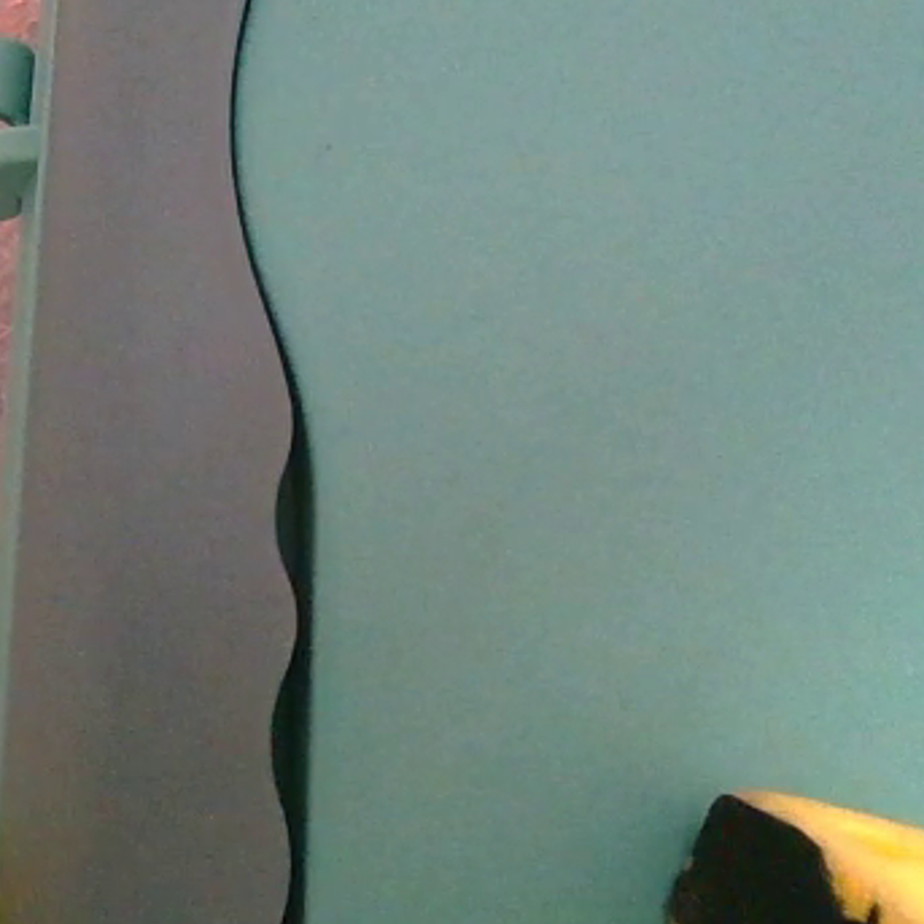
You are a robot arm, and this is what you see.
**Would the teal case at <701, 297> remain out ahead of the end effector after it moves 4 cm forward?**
No

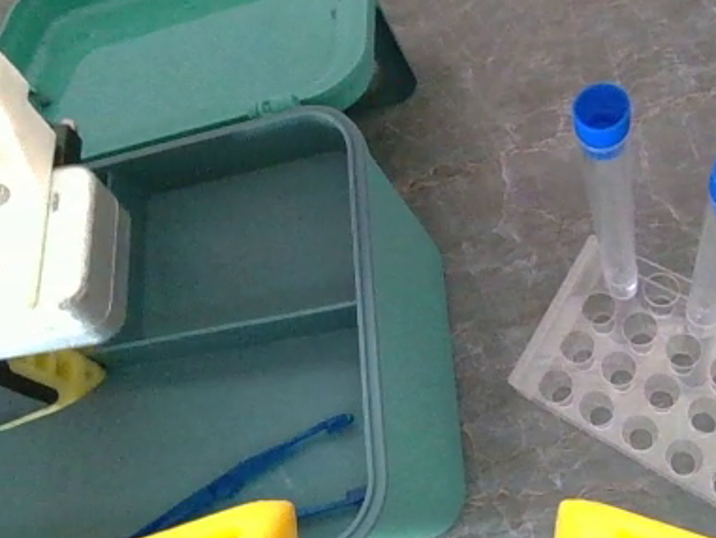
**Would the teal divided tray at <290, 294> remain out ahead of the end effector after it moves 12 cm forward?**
Yes

